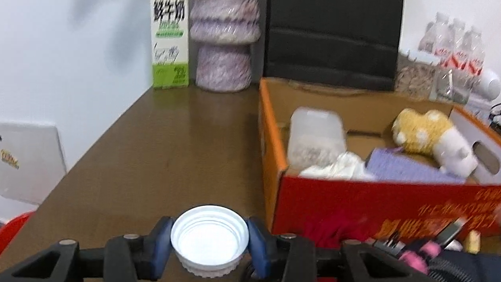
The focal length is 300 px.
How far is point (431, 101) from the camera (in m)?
0.362
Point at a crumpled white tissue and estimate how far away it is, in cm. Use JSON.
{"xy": [336, 166], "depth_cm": 28.7}
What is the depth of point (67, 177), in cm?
30.7
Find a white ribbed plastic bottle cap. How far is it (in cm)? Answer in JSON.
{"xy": [209, 242], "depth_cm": 13.2}
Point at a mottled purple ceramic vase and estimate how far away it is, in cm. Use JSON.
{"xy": [226, 28], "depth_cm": 49.1}
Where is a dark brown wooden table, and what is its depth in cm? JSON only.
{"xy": [181, 139], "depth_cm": 39.0}
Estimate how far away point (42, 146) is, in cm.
83.4
